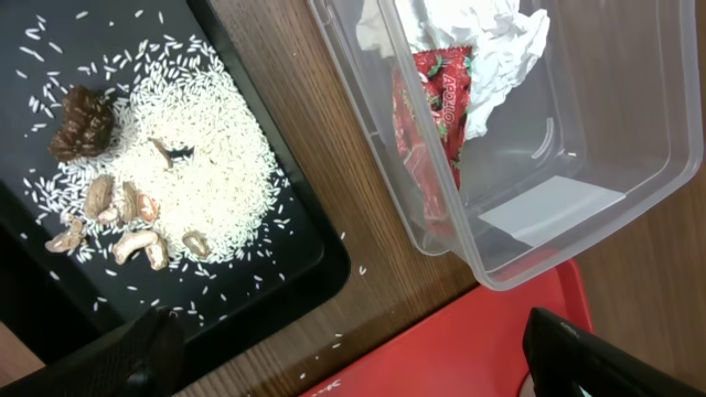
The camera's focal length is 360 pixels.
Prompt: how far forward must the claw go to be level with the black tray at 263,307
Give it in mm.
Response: Along the tool axis, the black tray at 263,307 sits beyond the tool tip by 139 millimetres.

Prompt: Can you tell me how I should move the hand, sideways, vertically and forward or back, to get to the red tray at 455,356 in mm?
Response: Your fingertips get to the red tray at 455,356 if you move the hand 97 millimetres right, 216 millimetres down and 173 millimetres forward.

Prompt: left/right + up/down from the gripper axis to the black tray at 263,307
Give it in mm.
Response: The in-plane displacement from the gripper axis to the black tray at 263,307 amounts to 70 millimetres left and 122 millimetres down.

